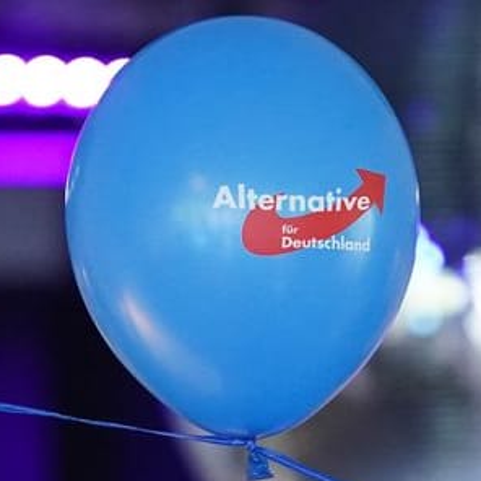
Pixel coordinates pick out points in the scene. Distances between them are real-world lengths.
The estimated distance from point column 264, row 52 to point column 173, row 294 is 0.2 metres.
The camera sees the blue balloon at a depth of 1.8 metres.
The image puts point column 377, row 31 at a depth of 2.1 metres.
